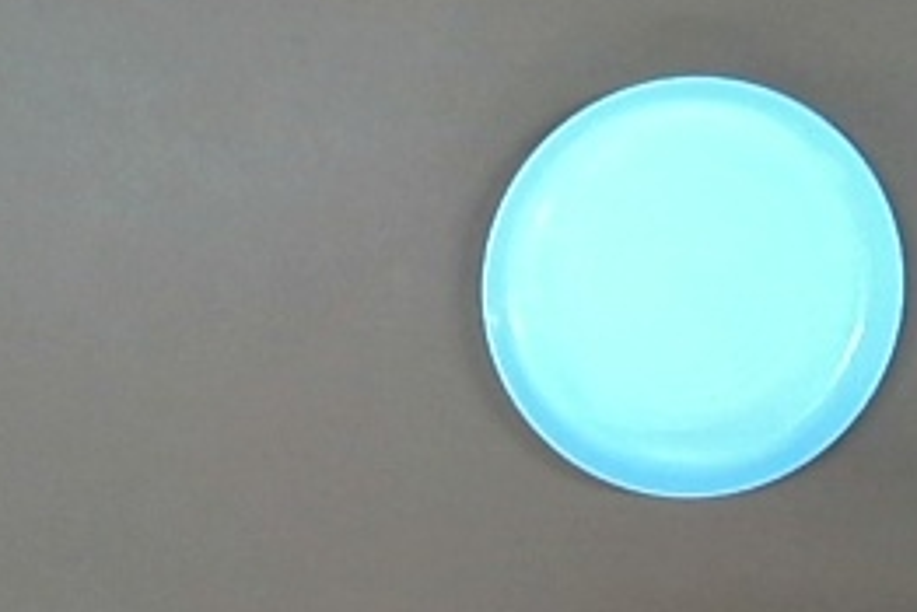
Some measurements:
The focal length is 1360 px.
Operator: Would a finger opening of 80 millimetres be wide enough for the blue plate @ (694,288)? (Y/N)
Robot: N
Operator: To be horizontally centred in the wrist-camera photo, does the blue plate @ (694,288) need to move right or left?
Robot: left
